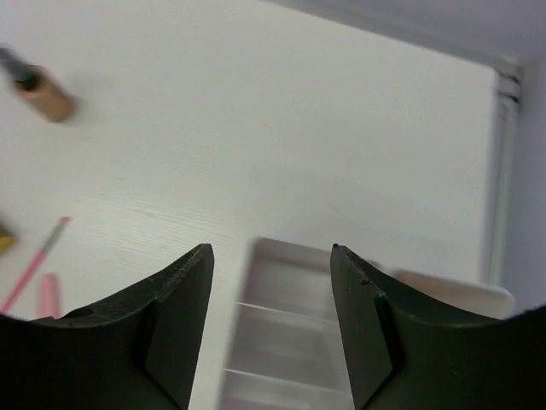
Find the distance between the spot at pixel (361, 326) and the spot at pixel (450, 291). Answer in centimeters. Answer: 21.7 centimeters
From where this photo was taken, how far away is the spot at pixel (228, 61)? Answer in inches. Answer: 15.7 inches
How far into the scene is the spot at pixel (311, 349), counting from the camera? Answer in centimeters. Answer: 33.7 centimeters
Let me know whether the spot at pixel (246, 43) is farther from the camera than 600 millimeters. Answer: nope
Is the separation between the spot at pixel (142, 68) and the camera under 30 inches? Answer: yep
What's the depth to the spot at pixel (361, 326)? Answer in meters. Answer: 0.095 meters
